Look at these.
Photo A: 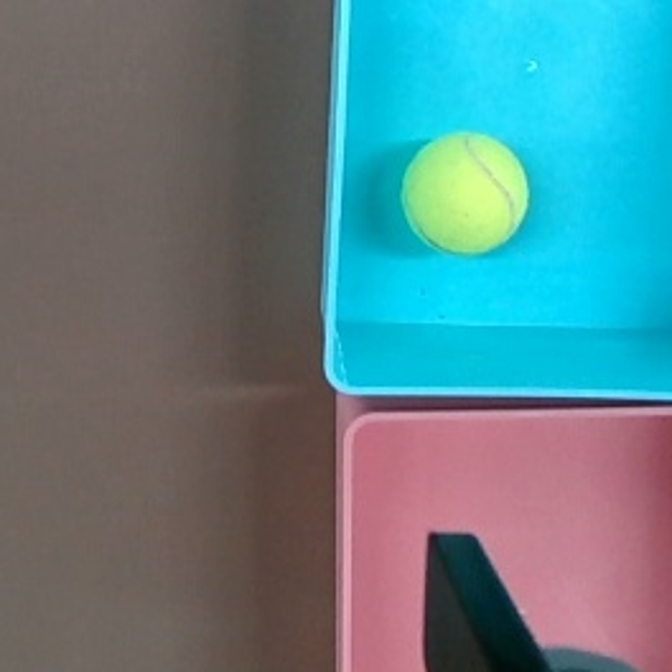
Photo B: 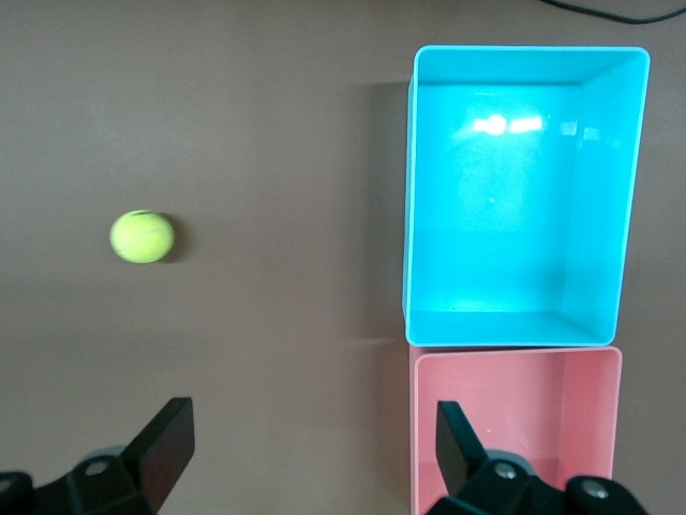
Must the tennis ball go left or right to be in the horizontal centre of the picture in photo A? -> left
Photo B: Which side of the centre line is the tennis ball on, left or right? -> left
